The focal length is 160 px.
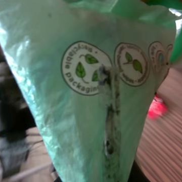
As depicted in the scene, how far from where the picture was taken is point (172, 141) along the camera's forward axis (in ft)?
0.77

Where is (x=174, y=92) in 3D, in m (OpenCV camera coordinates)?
(0.118, 0.003, 0.224)

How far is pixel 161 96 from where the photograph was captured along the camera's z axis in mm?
239

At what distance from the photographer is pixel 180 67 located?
0.700ft

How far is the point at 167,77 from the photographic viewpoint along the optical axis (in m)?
0.23

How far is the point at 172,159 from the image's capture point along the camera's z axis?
0.23m

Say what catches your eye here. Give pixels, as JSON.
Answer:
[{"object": "pale green bag", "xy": [90, 101]}]

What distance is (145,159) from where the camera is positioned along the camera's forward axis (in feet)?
0.90

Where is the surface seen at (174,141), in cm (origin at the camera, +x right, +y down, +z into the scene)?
(12.3, 7.5, 23.1)

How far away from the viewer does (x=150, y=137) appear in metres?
0.26

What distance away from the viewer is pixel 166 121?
0.24 meters

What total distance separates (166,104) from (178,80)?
0.131 feet
